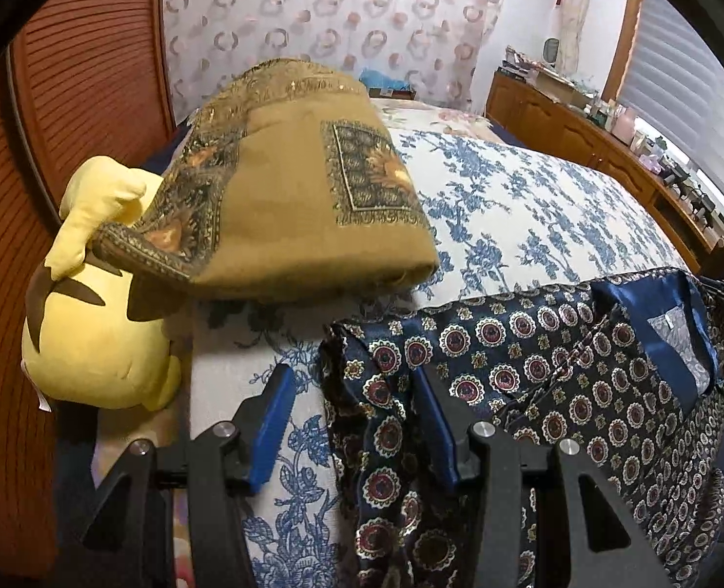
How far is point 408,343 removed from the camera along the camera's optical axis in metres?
0.127

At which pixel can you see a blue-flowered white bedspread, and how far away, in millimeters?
[529, 213], 235 millimeters

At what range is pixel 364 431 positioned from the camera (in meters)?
0.104

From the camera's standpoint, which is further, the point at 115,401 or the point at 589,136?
the point at 589,136

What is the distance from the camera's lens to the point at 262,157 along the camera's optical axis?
164mm

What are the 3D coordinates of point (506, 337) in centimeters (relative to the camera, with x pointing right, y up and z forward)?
(7.3, -2.2, 13.8)

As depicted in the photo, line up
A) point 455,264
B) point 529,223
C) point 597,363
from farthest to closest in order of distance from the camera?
point 529,223, point 455,264, point 597,363

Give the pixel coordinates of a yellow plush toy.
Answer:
[96, 330]

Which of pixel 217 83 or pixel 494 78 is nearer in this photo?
pixel 217 83

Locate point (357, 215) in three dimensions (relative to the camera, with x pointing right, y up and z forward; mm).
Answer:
(-2, 37, 140)

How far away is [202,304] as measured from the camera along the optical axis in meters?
0.144

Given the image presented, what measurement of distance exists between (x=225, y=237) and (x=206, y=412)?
0.082 m

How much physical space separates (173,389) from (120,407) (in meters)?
0.085

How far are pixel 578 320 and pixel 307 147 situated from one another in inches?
7.82

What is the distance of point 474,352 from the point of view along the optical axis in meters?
0.132

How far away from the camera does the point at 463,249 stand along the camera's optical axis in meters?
0.195

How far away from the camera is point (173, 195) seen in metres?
0.168

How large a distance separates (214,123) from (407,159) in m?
0.185

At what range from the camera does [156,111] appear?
2.329 feet

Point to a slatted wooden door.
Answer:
(81, 82)
